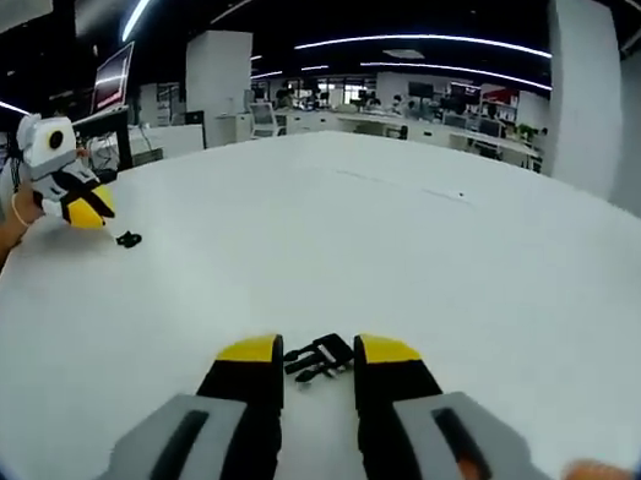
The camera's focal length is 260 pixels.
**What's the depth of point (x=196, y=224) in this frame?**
263 mm.

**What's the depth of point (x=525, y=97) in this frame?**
3391 mm.

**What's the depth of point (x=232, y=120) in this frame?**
4295 mm.

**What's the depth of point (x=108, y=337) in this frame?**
119 mm.

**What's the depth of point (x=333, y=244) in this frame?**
234 mm.

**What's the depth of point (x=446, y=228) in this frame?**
267 mm.

